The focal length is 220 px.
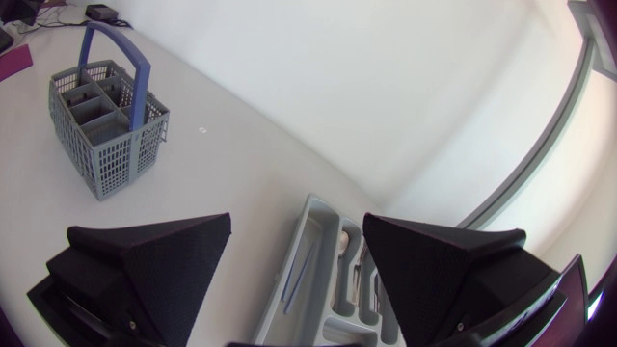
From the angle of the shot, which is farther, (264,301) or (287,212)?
(287,212)

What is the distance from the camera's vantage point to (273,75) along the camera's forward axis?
680 millimetres

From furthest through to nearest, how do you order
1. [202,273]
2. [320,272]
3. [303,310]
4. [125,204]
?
1. [320,272]
2. [303,310]
3. [125,204]
4. [202,273]

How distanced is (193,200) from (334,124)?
0.511 meters

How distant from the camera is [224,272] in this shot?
289 mm

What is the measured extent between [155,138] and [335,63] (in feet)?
1.791

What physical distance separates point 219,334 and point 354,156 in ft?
2.184

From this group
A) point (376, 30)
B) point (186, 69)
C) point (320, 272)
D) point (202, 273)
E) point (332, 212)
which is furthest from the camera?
point (186, 69)

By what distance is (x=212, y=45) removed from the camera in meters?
0.662

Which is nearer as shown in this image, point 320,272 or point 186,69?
point 320,272

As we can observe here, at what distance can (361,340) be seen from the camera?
28.1cm

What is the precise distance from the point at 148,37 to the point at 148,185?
2.632ft

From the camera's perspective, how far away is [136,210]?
26.4 cm

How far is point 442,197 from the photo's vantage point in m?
0.740

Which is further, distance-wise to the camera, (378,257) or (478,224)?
(478,224)

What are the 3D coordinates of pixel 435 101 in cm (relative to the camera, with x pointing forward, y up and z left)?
(59.9, 19.9, -44.3)

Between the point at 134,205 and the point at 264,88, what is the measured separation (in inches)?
22.02

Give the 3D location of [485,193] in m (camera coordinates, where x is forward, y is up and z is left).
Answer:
(0.683, -0.132, -0.796)

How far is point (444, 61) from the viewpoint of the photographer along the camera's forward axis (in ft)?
1.742

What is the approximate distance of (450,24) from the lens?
46.6 cm

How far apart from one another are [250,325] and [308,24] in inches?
29.40

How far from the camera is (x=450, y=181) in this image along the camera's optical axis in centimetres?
70.4

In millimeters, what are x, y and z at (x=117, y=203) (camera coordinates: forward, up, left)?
(247, -64, 281)
